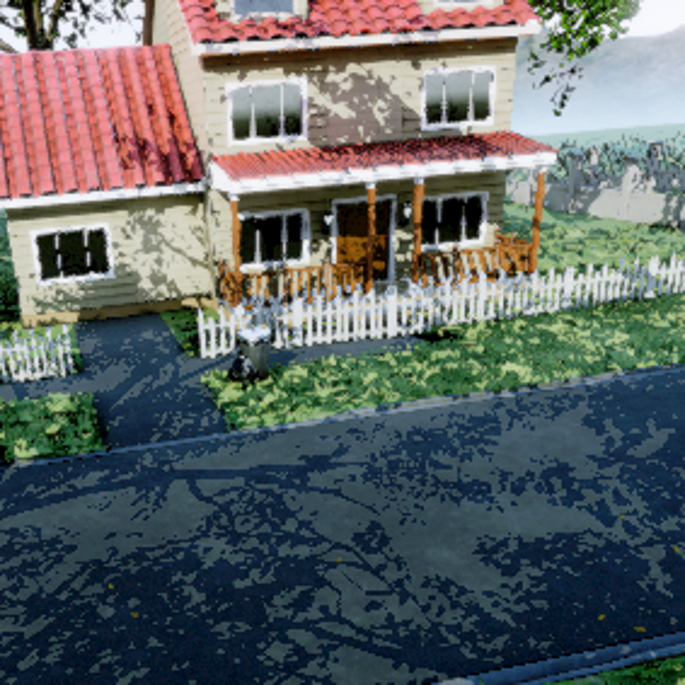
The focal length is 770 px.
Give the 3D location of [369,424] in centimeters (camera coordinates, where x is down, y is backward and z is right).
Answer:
(145, -1343, 37)

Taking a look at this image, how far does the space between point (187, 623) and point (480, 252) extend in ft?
48.0

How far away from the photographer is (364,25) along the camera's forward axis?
19.5 m

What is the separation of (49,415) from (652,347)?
12391mm

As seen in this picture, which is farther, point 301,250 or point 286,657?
point 301,250

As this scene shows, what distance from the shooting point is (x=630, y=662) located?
7.58 metres

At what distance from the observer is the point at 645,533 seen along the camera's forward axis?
998 cm

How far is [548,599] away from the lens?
856 centimetres

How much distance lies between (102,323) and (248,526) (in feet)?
37.0

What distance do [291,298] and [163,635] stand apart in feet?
39.8

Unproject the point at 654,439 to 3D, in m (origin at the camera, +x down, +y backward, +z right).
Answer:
(1.58, -12.83, 4.61)

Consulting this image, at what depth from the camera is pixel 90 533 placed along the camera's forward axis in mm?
9585

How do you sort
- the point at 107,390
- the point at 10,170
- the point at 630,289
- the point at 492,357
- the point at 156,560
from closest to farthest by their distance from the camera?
the point at 156,560 < the point at 107,390 < the point at 492,357 < the point at 10,170 < the point at 630,289

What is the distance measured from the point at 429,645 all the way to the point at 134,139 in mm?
15784

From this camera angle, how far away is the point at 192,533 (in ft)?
31.7

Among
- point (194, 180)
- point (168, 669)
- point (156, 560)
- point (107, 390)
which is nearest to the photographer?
point (168, 669)

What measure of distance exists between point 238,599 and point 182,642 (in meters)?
0.95

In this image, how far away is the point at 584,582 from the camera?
890 centimetres

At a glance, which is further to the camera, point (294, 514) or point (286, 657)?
point (294, 514)

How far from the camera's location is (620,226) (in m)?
32.9

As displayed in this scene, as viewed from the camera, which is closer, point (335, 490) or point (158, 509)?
point (158, 509)

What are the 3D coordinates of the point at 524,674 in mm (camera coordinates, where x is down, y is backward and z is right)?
(3139, -7377, 1660)

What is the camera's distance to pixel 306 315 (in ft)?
57.4
